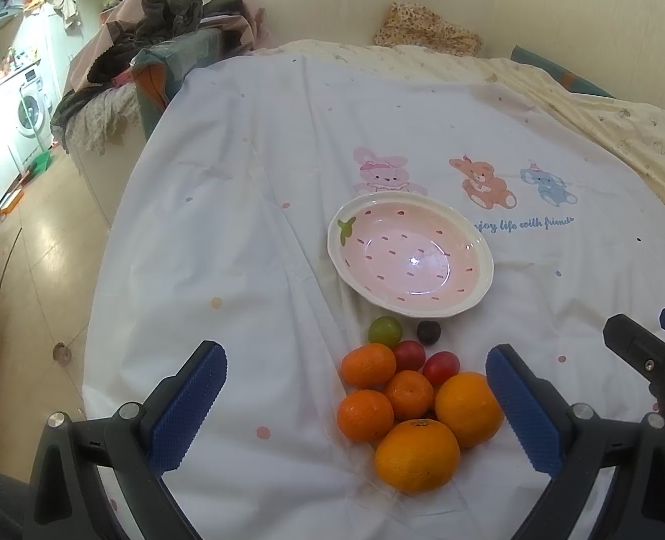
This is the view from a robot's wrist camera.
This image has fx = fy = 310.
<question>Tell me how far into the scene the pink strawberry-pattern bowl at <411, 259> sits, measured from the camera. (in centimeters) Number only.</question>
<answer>36.3</answer>
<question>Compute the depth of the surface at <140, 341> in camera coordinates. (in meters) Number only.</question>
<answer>0.239</answer>
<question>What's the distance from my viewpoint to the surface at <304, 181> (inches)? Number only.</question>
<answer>16.6</answer>
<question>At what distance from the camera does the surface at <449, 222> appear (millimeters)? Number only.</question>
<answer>386</answer>
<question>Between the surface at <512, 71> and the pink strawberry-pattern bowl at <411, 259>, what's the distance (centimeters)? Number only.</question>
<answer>118.5</answer>
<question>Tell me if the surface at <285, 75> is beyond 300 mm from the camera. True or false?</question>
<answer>True</answer>
